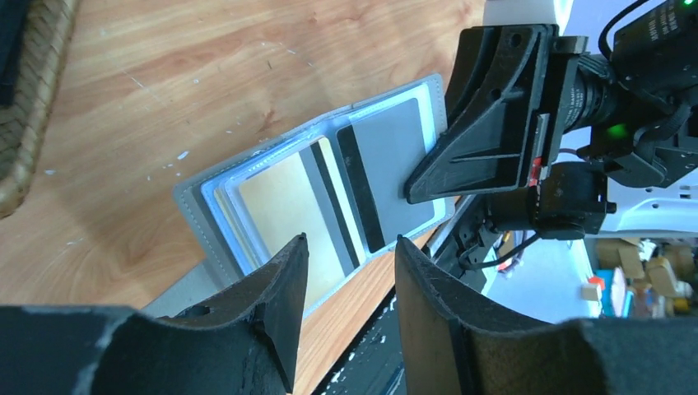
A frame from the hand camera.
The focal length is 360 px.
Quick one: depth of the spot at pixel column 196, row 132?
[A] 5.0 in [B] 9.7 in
B

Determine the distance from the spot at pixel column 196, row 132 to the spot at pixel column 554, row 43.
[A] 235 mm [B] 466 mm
A

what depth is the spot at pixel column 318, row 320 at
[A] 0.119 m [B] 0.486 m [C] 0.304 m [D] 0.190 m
C

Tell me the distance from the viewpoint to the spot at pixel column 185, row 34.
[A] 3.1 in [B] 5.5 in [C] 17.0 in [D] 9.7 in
D

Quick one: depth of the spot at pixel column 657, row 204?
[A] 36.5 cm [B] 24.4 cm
A

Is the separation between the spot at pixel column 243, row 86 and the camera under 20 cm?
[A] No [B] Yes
A

